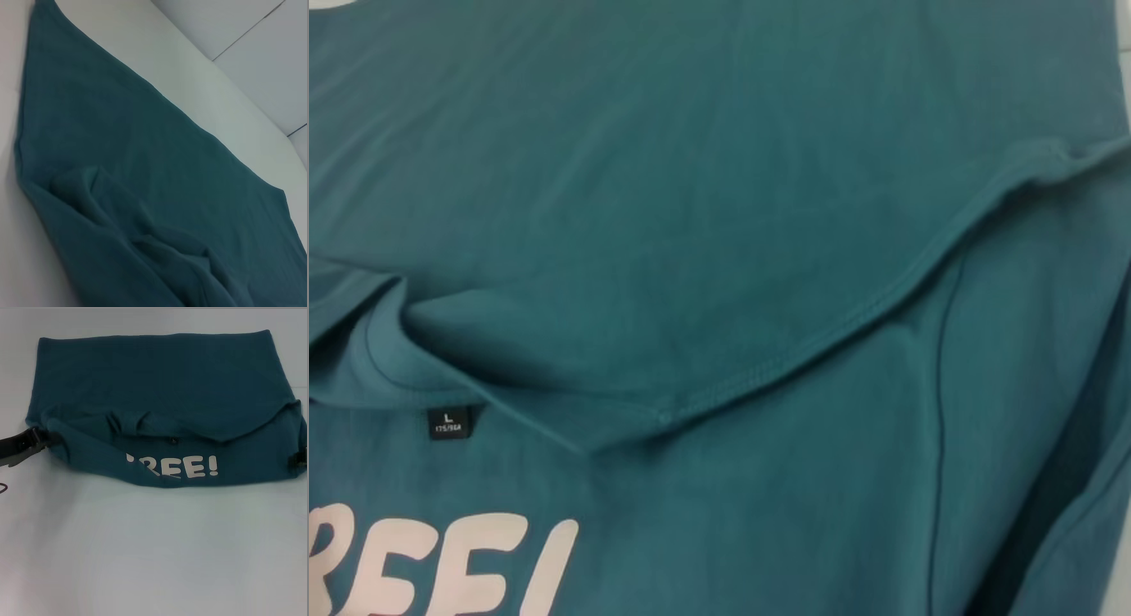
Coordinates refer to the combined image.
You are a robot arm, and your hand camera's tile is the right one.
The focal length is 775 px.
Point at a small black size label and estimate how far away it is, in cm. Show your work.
Location: (453, 421)
Edge pixels: (450, 406), (450, 439)
Span in pixels = 439 - 406 = 33 px
Actual span: about 1.3 cm
Distance from the camera = focal length * actual span / span in pixels = 775 * 1.3 / 33 = 30.5 cm
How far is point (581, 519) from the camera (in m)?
0.266
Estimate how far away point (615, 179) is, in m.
0.354
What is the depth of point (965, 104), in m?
0.296
